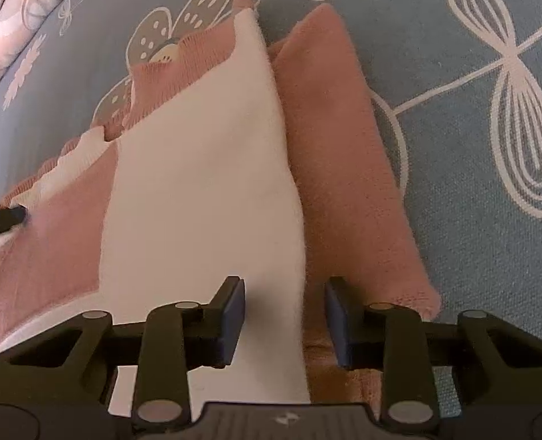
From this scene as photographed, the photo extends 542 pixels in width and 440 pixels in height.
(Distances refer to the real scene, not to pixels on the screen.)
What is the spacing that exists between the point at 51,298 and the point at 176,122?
0.478ft

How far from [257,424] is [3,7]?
814 mm

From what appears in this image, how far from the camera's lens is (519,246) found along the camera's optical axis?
139 mm

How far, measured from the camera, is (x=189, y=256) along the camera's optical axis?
0.188 m

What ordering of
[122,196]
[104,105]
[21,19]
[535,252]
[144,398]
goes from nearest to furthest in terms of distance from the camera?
[144,398]
[535,252]
[122,196]
[104,105]
[21,19]

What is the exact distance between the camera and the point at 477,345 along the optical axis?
0.075 m

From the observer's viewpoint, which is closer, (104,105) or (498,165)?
(498,165)

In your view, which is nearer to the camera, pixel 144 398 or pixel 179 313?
pixel 144 398

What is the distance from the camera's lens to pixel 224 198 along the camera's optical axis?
0.184m

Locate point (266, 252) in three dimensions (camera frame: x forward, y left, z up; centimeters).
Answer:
(15.8, 0.2, -1.2)

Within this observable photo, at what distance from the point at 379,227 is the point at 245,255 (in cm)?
5.2

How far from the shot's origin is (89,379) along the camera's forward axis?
6.9cm

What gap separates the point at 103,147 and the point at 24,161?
0.770 ft

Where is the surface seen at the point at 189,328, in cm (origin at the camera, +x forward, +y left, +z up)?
(9.6, 1.9, -2.5)

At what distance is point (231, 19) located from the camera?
24.6cm

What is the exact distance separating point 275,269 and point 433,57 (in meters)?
0.120

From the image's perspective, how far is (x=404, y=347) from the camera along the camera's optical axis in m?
0.078

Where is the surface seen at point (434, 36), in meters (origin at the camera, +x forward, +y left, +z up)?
(0.179, -0.078, 0.087)

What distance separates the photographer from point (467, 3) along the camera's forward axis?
0.561 feet

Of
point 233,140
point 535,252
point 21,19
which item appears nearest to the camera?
point 535,252

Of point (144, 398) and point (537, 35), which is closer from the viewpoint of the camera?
point (144, 398)

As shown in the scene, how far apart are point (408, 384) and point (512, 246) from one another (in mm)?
101

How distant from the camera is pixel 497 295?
14.0cm
